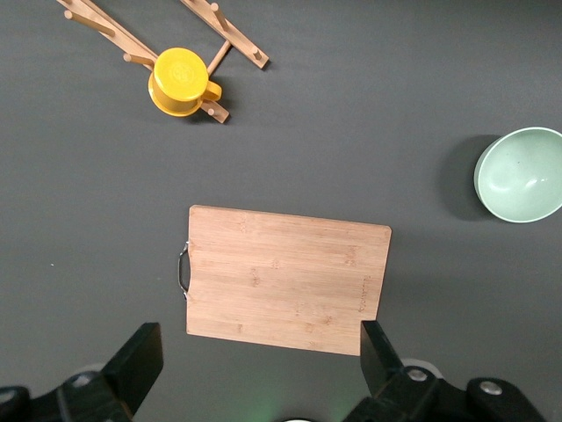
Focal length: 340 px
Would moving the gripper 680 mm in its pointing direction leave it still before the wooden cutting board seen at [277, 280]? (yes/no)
No

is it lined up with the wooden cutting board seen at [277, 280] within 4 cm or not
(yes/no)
No

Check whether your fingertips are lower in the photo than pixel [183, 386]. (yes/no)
No

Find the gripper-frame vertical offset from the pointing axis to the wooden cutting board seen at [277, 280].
Down by 87 mm

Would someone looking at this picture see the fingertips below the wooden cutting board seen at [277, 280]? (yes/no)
Yes

